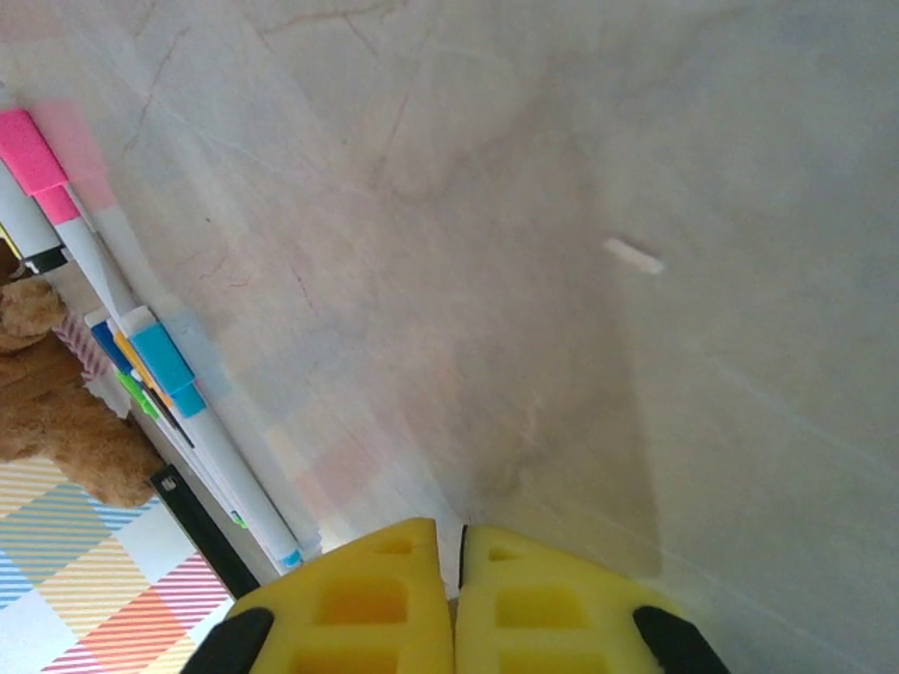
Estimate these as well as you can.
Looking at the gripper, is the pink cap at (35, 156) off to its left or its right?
Left
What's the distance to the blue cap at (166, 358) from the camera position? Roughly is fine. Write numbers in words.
Nineteen centimetres
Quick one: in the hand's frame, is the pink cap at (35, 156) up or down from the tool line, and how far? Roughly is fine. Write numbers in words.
Up by five centimetres
